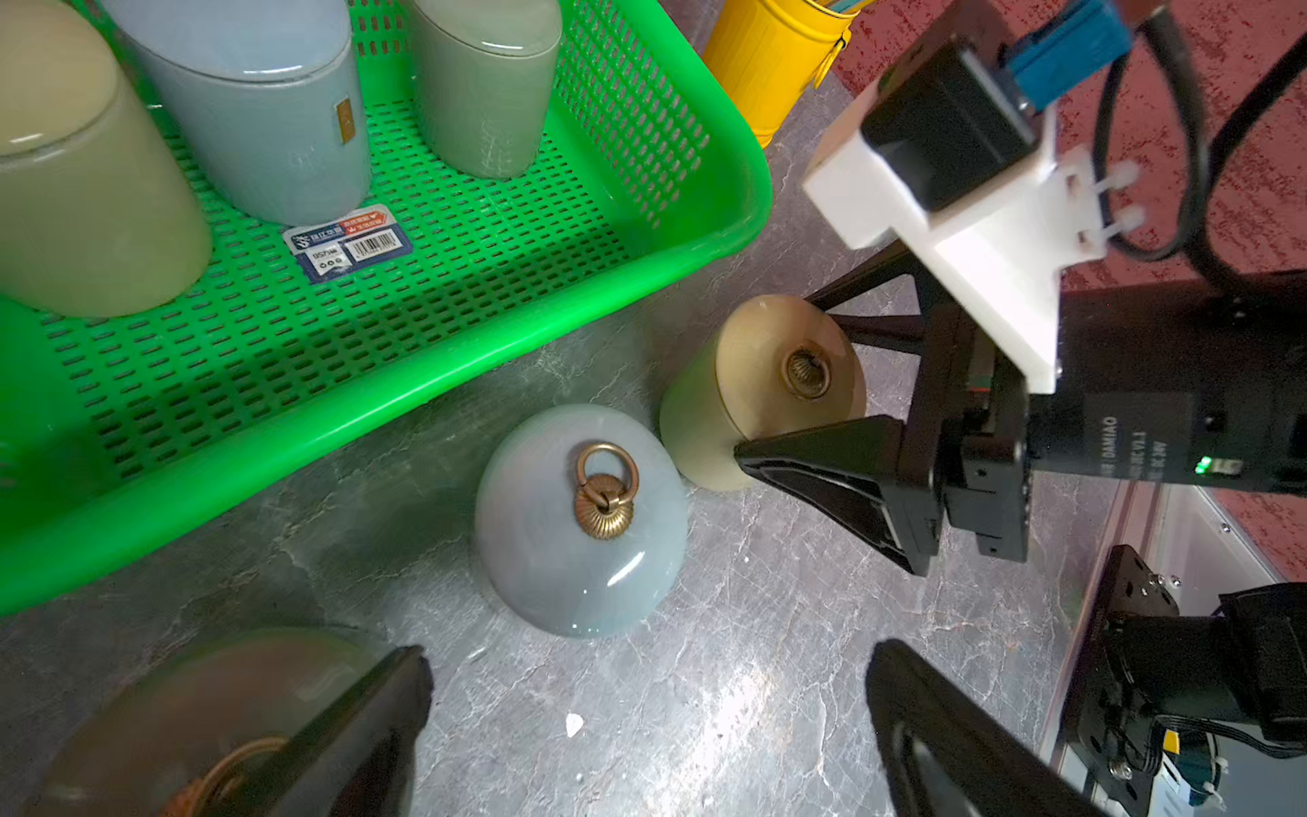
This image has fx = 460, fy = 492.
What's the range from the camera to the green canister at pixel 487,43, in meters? About 0.229m
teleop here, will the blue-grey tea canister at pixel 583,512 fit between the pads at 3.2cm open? Nope
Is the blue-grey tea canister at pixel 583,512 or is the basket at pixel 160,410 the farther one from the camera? The basket
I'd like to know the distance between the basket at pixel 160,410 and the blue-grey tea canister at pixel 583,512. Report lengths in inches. About 7.7in
